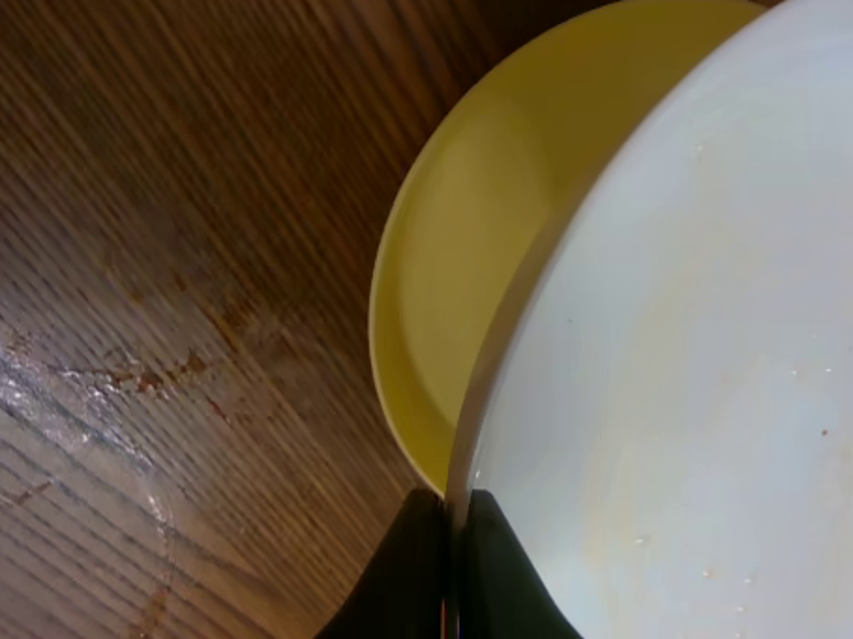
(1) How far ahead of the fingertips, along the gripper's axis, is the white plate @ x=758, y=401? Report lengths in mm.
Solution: 16 mm
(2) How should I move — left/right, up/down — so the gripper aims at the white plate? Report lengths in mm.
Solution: Right 54 mm and up 11 mm
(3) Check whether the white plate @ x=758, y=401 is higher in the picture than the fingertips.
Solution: Yes
